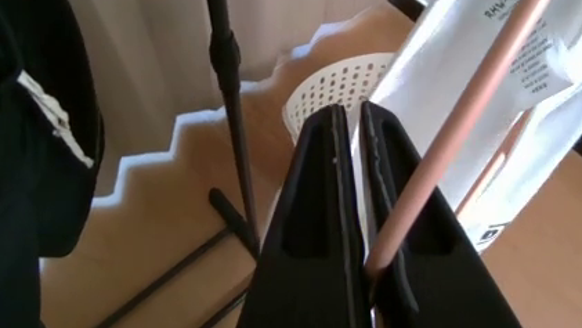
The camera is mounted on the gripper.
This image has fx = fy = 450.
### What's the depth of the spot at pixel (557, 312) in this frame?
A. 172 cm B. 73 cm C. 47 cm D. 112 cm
D

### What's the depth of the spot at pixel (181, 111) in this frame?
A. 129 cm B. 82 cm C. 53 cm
A

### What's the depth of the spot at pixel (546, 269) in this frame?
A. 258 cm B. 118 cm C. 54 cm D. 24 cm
B

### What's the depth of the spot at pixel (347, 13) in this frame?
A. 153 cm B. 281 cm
A

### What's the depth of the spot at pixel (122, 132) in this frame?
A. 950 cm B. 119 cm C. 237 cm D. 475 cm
B

